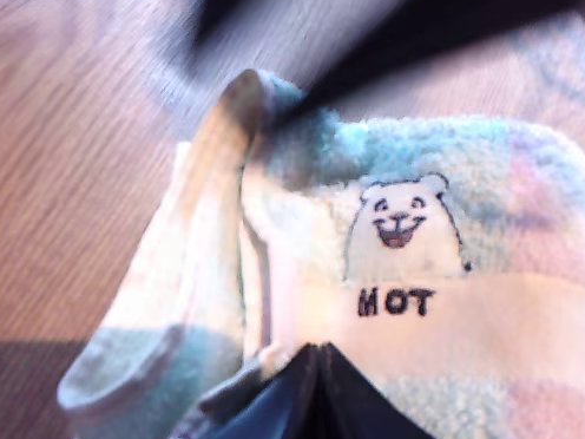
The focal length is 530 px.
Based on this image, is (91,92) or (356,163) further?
(91,92)

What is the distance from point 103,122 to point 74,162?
1.9cm

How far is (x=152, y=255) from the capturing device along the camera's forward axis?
0.148 meters

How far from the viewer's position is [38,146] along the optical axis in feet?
0.567

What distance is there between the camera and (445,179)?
0.502 feet

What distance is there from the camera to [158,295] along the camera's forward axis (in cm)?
14.1

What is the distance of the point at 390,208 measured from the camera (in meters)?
0.152

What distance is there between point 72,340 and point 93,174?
55 mm

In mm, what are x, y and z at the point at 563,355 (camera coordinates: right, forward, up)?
(69, 133, -34)

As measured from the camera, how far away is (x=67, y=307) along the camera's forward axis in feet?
0.476

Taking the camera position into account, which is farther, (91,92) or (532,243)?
(91,92)

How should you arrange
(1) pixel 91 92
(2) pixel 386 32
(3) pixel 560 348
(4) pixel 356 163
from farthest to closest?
(1) pixel 91 92
(4) pixel 356 163
(3) pixel 560 348
(2) pixel 386 32

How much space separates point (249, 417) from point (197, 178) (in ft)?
0.269

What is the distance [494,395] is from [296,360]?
2.04 inches

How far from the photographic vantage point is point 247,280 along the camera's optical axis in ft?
0.487

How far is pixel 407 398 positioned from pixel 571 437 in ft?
0.127

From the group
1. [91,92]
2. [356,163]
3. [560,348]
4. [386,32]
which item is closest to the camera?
[386,32]

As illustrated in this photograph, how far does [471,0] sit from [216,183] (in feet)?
0.289

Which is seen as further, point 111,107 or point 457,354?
point 111,107

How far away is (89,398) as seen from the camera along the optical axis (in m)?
0.127

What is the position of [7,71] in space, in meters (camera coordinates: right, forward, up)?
(-0.098, 0.189, 0.051)

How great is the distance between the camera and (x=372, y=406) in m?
0.096

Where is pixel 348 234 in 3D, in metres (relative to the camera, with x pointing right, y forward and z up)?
(0.016, 0.152, -0.004)
